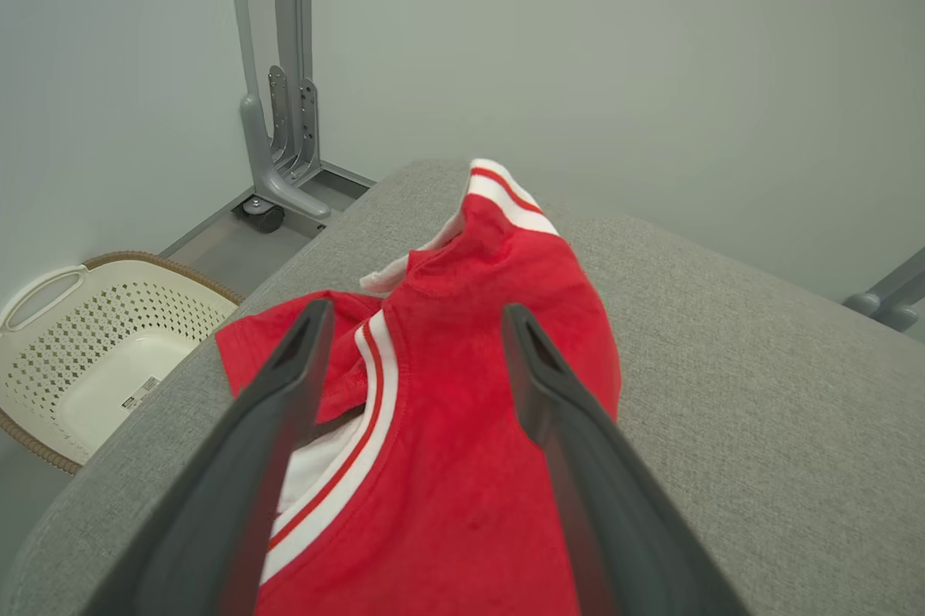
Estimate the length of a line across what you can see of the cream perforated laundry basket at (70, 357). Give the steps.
Actual size ≈ 24.2 cm
Edge pixels: (2, 428), (166, 259)
Size in pixels = sqrt((166 - 2)^2 + (428 - 259)^2) = 235 px
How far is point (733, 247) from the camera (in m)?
0.59
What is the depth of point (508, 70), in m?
0.52
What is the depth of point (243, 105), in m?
0.63
